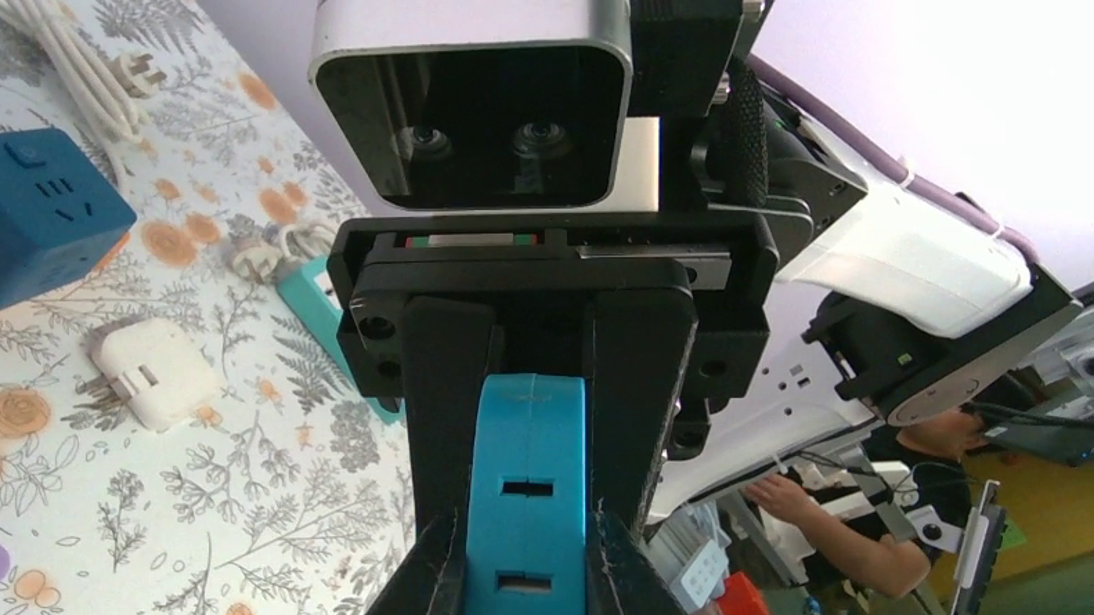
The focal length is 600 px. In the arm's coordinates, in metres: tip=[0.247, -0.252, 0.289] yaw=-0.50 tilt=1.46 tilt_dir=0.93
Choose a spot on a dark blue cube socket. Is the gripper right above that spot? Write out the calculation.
Dark blue cube socket: at (25, 213)
Spot straight below the gripper: below the image
Gap right in the image ≈ -0.120 m
Gap up in the image ≈ 0.186 m
Image right, in the arm's axes = (cos(yaw), sin(yaw)) = (cos(-0.50), sin(-0.50)) = (0.878, -0.479)
Image up, in the arm's axes = (-sin(yaw), cos(yaw)) = (0.479, 0.878)
Move = gap right × image right + gap up × image up = -0.120 × (0.878, -0.479) + 0.186 × (0.479, 0.878) = (-0.016, 0.221) m
New position = tip + move = (0.247, -0.252) + (-0.016, 0.221) = (0.231, -0.031) m
Length of the move = √((-0.016)² + 0.221²) = 0.222 m
Lined up (within 0.02 m)? 0.222 ≥ 0.02, so no
